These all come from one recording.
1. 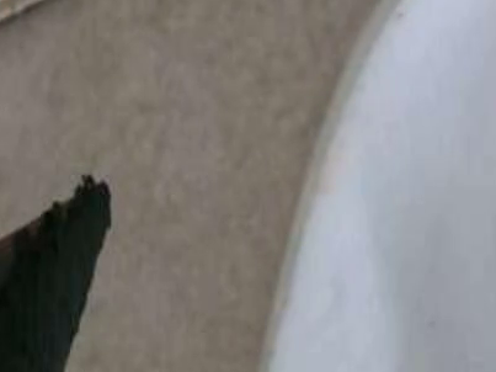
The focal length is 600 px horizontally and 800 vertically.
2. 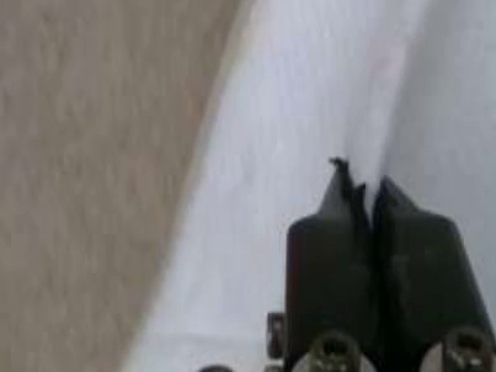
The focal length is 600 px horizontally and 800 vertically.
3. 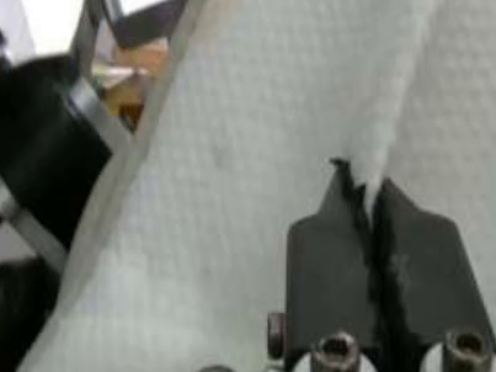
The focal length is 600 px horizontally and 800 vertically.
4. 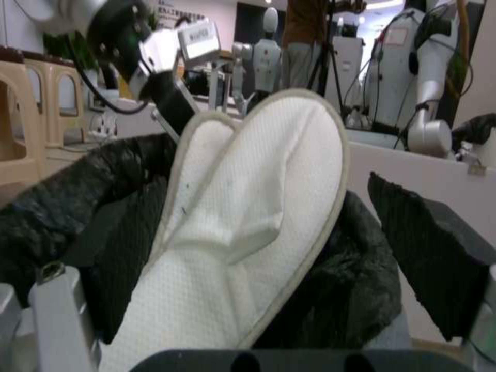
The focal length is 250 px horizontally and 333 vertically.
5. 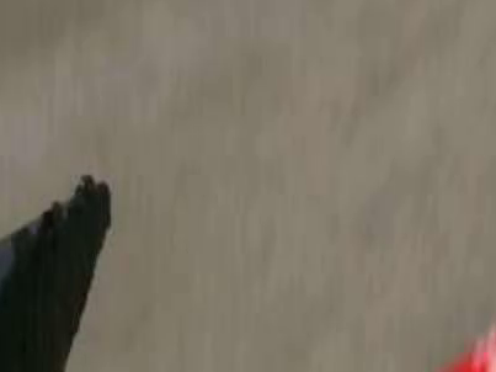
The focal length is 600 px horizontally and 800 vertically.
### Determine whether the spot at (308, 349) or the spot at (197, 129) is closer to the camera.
The spot at (308, 349).

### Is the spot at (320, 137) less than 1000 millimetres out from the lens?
Yes.

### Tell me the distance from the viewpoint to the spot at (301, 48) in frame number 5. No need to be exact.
559 millimetres.

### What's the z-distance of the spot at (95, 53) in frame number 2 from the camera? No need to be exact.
228 millimetres.

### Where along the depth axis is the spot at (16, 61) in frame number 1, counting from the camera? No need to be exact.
311 millimetres.

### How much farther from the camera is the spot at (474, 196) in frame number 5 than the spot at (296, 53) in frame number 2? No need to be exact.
275 millimetres.

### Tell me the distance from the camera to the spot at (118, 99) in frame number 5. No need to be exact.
517 millimetres.

